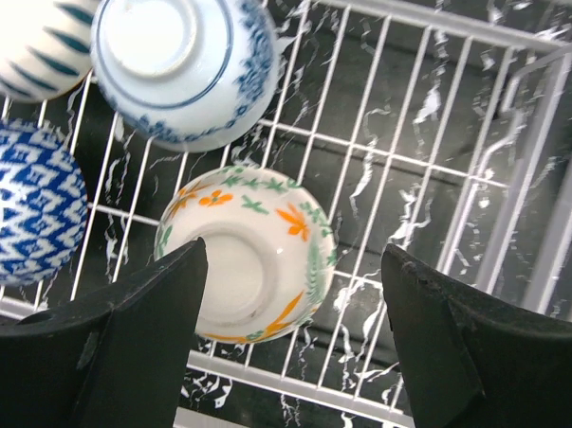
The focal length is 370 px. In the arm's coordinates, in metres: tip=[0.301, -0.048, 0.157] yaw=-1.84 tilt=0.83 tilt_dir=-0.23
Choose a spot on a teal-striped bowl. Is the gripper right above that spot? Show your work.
Teal-striped bowl: pixel (38, 16)
Going straight down, the gripper lands at: (297, 236)
Offset right in the picture ≈ -0.145 m
Offset up in the picture ≈ 0.121 m
Picture right, in the arm's axes = (cos(yaw), sin(yaw)) = (cos(-1.84), sin(-1.84)) = (-0.266, -0.964)
Picture up, in the arm's axes = (-sin(yaw), cos(yaw)) = (0.964, -0.266)
Move = offset right × picture right + offset up × picture up = -0.145 × (-0.266, -0.964) + 0.121 × (0.964, -0.266) = (0.155, 0.108) m
Target = tip + move = (0.301, -0.048) + (0.155, 0.108) = (0.456, 0.060) m
Distance to move = √(0.155² + 0.108²) = 0.189 m
Lined up (within 0.02 m)? 0.189 ≥ 0.02, so no
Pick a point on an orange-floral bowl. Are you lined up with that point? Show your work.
Orange-floral bowl: pixel (249, 258)
Going straight down, the gripper lands at: (297, 236)
Offset right in the picture ≈ -0.025 m
Offset up in the picture ≈ -0.011 m
Picture right, in the arm's axes = (cos(yaw), sin(yaw)) = (cos(-1.84), sin(-1.84)) = (-0.266, -0.964)
Picture up, in the arm's axes = (-sin(yaw), cos(yaw)) = (0.964, -0.266)
Move = offset right × picture right + offset up × picture up = -0.025 × (-0.266, -0.964) + (-0.011) × (0.964, -0.266) = (-0.004, 0.027) m
Target = tip + move = (0.301, -0.048) + (-0.004, 0.027) = (0.297, -0.021) m
Distance to move = √((-0.004)² + 0.027²) = 0.027 m
Lined up (within 0.02 m)? 0.027 ≥ 0.02, so no
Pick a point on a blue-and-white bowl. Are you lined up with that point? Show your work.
Blue-and-white bowl: pixel (180, 59)
Going straight down, the gripper lands at: (297, 236)
Offset right in the picture ≈ -0.059 m
Offset up in the picture ≈ 0.090 m
Picture right, in the arm's axes = (cos(yaw), sin(yaw)) = (cos(-1.84), sin(-1.84)) = (-0.266, -0.964)
Picture up, in the arm's axes = (-sin(yaw), cos(yaw)) = (0.964, -0.266)
Move = offset right × picture right + offset up × picture up = -0.059 × (-0.266, -0.964) + 0.090 × (0.964, -0.266) = (0.102, 0.033) m
Target = tip + move = (0.301, -0.048) + (0.102, 0.033) = (0.403, -0.015) m
Distance to move = √(0.102² + 0.033²) = 0.107 m
Lined up (within 0.02 m)? 0.107 ≥ 0.02, so no
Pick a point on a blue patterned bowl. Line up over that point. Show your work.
Blue patterned bowl: pixel (38, 201)
Going straight down, the gripper lands at: (297, 236)
Offset right in the picture ≈ -0.159 m
Offset up in the picture ≈ 0.016 m
Picture right, in the arm's axes = (cos(yaw), sin(yaw)) = (cos(-1.84), sin(-1.84)) = (-0.266, -0.964)
Picture up, in the arm's axes = (-sin(yaw), cos(yaw)) = (0.964, -0.266)
Move = offset right × picture right + offset up × picture up = -0.159 × (-0.266, -0.964) + 0.016 × (0.964, -0.266) = (0.058, 0.149) m
Target = tip + move = (0.301, -0.048) + (0.058, 0.149) = (0.359, 0.101) m
Distance to move = √(0.058² + 0.149²) = 0.160 m
Lined up before moving (within 0.02 m)? 0.160 ≥ 0.02, so no
